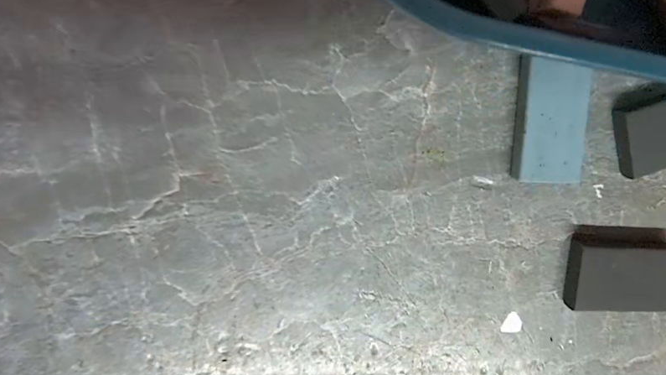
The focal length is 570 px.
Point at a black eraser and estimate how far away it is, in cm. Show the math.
Location: (622, 268)
Edges: (619, 310), (625, 242)
Span in pixels = √((625 - 619)² + (310 - 242)²) = 68 px
Real span ≈ 2.5 cm
Depth = focal length · real span / span in pixels = 570 · 2.5 / 68 = 21.0 cm
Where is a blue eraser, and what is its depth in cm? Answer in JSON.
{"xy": [550, 129], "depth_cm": 20.1}
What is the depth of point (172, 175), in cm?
18.4
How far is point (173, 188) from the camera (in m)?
0.184
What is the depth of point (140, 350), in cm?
19.1
